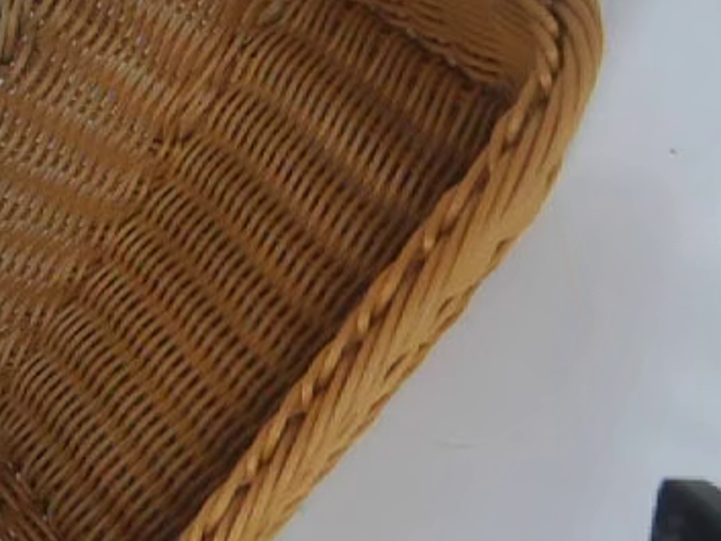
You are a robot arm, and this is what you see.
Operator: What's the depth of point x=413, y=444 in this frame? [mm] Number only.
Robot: 324
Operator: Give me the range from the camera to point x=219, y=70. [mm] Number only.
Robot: 370
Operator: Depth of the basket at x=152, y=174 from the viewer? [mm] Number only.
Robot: 380
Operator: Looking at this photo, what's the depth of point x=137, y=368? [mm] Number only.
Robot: 373
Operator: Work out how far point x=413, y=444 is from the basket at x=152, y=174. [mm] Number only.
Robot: 140
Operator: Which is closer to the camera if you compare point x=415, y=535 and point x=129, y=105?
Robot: point x=415, y=535
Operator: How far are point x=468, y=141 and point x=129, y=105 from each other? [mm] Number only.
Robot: 123
